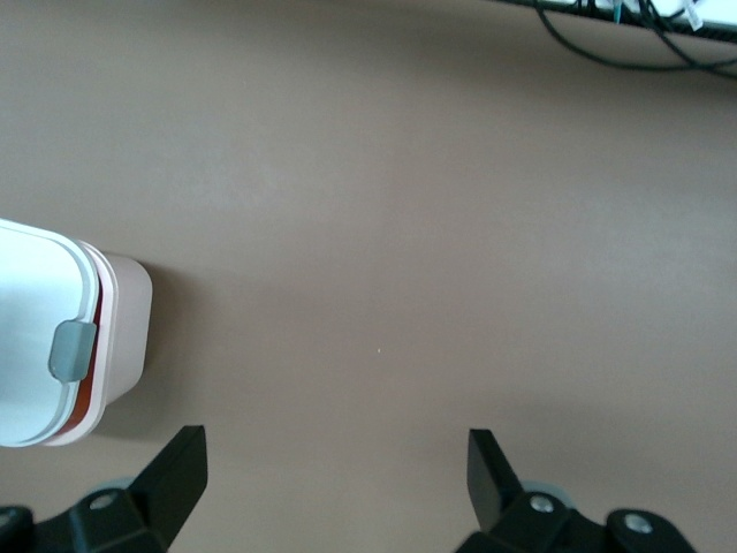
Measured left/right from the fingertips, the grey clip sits 30.9 centimeters to the left.
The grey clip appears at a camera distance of 47.6 centimeters.
